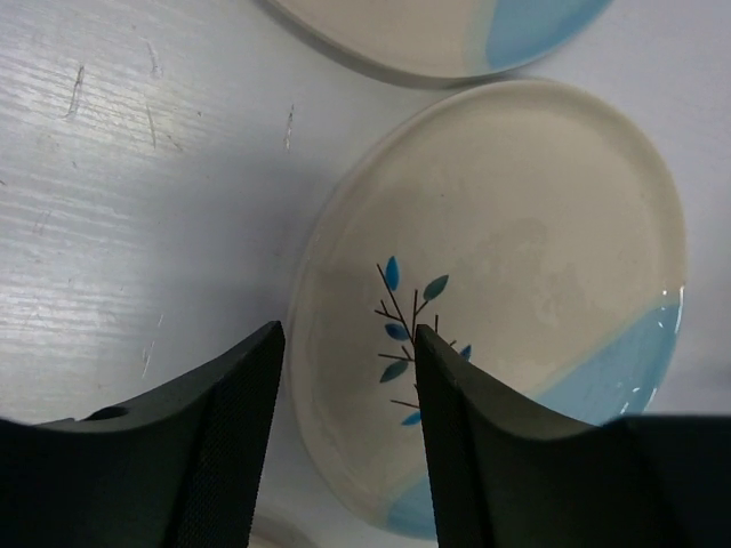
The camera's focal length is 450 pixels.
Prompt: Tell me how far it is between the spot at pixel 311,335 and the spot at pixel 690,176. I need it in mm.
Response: roughly 206 millimeters

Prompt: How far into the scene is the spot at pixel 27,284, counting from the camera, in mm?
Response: roughly 136 millimeters

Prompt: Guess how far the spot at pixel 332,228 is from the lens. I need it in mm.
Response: roughly 165 millimeters

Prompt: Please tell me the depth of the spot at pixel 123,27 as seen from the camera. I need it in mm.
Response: roughly 130 millimeters

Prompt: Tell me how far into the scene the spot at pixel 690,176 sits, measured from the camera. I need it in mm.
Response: roughly 224 millimeters

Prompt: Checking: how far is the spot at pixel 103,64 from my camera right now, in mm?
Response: roughly 130 millimeters

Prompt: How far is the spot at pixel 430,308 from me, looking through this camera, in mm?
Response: roughly 187 millimeters

